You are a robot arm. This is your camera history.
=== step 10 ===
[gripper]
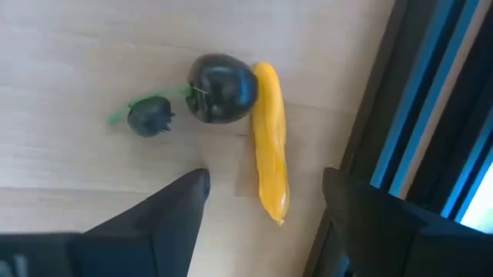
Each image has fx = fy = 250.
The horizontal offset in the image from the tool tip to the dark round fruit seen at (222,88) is 1.9 centimetres to the left.
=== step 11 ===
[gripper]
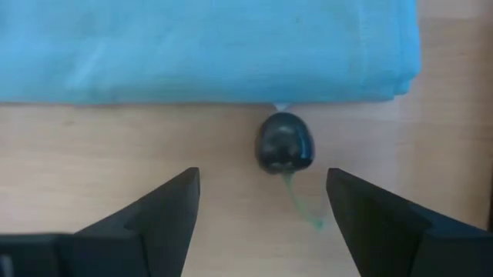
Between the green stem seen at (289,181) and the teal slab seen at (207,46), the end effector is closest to the green stem.
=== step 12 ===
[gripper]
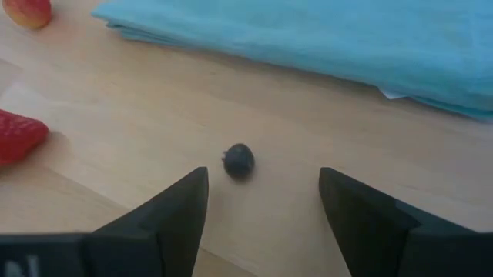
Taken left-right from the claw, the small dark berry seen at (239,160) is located 1.3 centimetres to the left.
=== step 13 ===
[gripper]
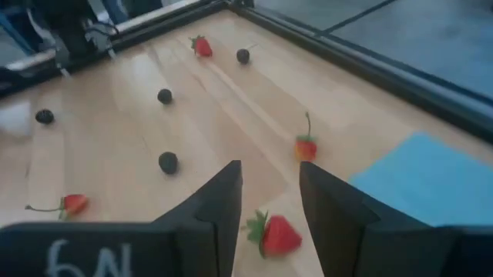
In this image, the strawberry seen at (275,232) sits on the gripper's right.
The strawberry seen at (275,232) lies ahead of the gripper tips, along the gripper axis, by 6.9 centimetres.
